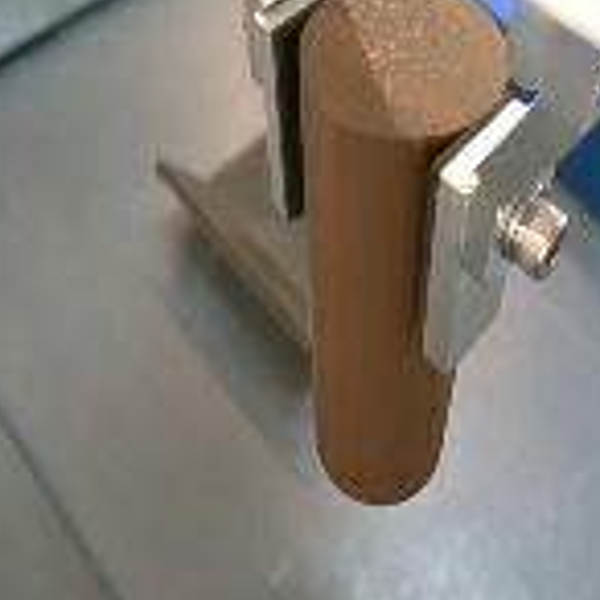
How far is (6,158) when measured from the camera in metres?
0.41

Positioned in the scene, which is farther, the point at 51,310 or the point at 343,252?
the point at 51,310

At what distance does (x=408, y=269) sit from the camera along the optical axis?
0.429 ft

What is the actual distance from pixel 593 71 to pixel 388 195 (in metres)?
0.04

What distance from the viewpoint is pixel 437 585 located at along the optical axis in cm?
28.4

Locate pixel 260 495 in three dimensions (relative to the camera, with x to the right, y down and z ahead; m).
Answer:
(-0.018, 0.071, 0.306)

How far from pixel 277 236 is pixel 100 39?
18.2 centimetres

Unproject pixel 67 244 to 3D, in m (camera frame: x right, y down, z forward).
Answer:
(-0.130, -0.023, 0.376)

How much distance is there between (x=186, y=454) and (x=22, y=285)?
12.4 cm

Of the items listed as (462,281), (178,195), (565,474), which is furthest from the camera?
(178,195)

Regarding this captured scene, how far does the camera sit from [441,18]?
0.13 meters

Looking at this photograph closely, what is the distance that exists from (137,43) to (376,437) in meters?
0.35

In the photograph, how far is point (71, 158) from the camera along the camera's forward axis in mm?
406

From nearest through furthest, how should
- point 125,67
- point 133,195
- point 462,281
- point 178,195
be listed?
point 462,281, point 178,195, point 133,195, point 125,67

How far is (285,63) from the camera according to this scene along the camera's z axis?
0.14 meters

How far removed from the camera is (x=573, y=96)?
9.5 centimetres

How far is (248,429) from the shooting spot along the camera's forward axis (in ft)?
1.06

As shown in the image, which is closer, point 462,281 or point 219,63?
point 462,281

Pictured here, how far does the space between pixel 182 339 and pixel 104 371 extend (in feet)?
0.14

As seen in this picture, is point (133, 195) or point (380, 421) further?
point (133, 195)

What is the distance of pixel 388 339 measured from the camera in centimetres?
14.2

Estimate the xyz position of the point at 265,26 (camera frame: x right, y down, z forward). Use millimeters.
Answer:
(-7, -40, 132)

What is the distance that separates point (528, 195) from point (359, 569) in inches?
8.26
